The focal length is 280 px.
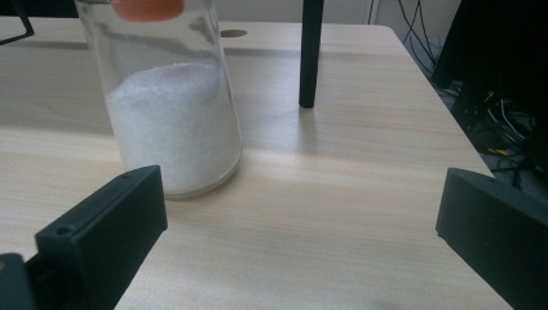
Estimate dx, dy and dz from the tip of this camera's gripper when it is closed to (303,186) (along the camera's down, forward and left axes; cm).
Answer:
(0.8, 2.0, -0.5)

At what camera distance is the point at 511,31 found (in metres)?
0.899

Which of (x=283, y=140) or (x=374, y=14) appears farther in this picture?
(x=374, y=14)

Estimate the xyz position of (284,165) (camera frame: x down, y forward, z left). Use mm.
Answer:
(6, 145, -6)

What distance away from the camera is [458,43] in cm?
103.2

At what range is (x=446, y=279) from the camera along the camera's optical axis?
0.095 meters

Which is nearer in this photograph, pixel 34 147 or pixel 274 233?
pixel 274 233

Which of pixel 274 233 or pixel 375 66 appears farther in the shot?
pixel 375 66

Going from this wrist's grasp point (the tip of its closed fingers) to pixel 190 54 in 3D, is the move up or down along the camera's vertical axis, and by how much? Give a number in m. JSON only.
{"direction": "up", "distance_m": 0.041}

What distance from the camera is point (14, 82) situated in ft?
0.787

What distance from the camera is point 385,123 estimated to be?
0.178m

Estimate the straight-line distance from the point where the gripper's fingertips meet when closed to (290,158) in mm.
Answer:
38

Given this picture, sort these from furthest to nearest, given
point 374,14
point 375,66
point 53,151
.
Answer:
point 374,14, point 375,66, point 53,151

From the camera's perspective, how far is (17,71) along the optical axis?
0.261 metres

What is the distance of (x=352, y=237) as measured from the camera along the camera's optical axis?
0.110 meters

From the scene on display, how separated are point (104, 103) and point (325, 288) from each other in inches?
7.78

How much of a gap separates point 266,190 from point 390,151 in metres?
0.074

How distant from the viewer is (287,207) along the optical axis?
0.402ft

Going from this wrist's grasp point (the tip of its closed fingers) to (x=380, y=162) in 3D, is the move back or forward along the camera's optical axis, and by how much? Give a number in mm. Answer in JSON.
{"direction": "forward", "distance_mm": 34}

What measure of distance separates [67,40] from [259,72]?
0.886 feet

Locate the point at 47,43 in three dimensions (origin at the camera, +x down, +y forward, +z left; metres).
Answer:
(-0.135, 0.337, 0.273)

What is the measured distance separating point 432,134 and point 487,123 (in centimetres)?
118.2

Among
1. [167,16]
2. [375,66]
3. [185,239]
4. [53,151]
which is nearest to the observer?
[167,16]

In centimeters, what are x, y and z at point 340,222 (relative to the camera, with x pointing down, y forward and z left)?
(2.8, 11.5, -2.7)

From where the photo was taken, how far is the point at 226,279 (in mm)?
96

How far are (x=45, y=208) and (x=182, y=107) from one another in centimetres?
8.3

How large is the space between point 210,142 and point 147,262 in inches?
1.95
